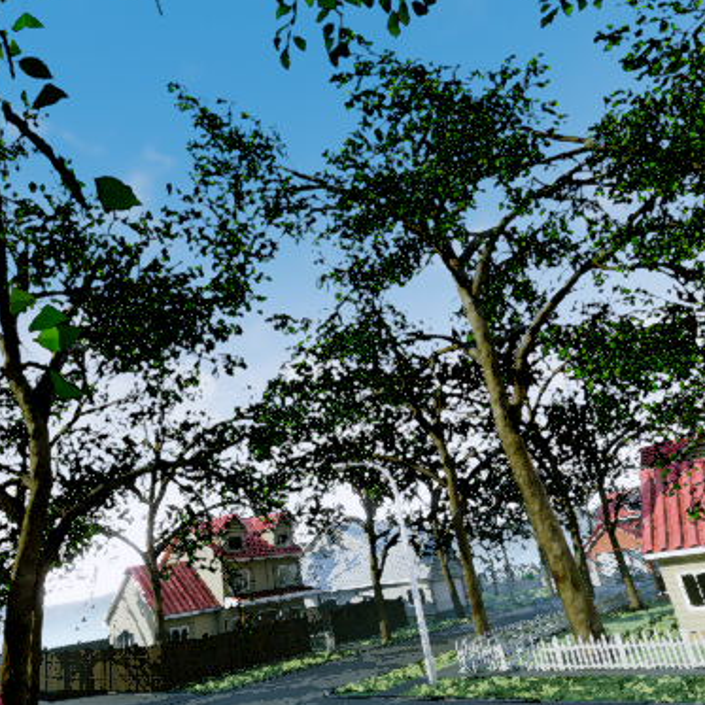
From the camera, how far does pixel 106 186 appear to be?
1239mm

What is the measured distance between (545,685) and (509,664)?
11.8ft

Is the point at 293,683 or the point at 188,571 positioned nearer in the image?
the point at 293,683

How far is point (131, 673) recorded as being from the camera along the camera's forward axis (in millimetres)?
35224

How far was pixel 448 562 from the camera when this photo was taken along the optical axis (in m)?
57.4

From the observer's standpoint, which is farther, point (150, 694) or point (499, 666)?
point (150, 694)

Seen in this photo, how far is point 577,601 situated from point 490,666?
431cm

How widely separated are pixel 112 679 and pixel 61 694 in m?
4.17

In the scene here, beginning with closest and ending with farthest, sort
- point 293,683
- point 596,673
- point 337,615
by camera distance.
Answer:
point 596,673, point 293,683, point 337,615

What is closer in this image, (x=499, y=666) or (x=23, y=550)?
(x=23, y=550)

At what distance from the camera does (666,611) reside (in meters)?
36.7

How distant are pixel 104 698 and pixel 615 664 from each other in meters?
26.3

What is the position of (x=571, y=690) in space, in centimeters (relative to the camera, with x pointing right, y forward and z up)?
(674, 2107, -1058)

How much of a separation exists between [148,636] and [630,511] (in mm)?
61929

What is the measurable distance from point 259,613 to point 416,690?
24.1 meters

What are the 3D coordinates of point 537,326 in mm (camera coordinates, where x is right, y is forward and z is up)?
(8076, 28163, 1363)

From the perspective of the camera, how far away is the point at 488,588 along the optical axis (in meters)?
75.9

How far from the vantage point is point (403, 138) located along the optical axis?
2433 cm

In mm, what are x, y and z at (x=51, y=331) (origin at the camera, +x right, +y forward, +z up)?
(-678, 1289, 50)

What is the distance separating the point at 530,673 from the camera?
2445cm

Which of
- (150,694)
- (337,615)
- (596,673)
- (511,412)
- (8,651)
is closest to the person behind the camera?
(8,651)

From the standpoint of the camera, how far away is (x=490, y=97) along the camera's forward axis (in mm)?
13388

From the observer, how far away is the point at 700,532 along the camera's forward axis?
85.8ft
